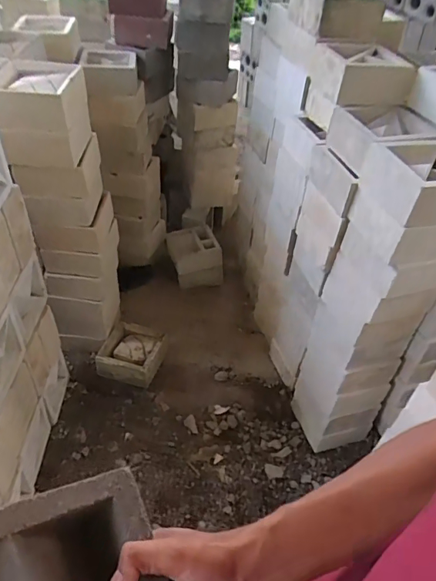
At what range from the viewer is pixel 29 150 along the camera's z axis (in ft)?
3.813

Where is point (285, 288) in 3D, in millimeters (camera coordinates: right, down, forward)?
(240, -7, 1649)

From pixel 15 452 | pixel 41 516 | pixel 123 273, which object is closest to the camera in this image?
pixel 41 516

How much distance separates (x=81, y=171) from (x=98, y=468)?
91.0 centimetres

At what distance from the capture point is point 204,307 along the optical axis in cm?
195.2

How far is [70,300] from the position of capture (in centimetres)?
157.6

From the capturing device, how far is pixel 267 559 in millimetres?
369

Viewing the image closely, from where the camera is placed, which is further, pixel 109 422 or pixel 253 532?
pixel 109 422

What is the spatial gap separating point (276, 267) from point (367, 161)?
0.639 metres

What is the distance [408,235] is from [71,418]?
1.205 m

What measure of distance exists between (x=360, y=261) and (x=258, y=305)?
81.6cm

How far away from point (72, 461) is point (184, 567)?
1.259 meters

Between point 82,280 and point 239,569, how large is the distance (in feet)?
4.180

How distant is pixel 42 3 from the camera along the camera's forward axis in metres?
1.824

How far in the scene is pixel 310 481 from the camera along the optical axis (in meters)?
1.515

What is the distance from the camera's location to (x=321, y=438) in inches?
61.52

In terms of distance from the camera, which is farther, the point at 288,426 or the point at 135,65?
the point at 288,426

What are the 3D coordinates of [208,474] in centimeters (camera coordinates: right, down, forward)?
(-3.1, 59.4, 149.6)

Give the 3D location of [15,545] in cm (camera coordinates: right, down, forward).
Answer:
(-14.4, 18.1, 32.9)

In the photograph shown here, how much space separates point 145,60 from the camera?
1.477 m

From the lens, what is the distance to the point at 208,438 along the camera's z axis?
1.590m

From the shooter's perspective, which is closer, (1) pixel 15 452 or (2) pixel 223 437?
(1) pixel 15 452

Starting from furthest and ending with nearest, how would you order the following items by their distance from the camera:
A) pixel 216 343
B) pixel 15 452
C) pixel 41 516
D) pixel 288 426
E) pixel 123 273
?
1. pixel 123 273
2. pixel 216 343
3. pixel 288 426
4. pixel 15 452
5. pixel 41 516
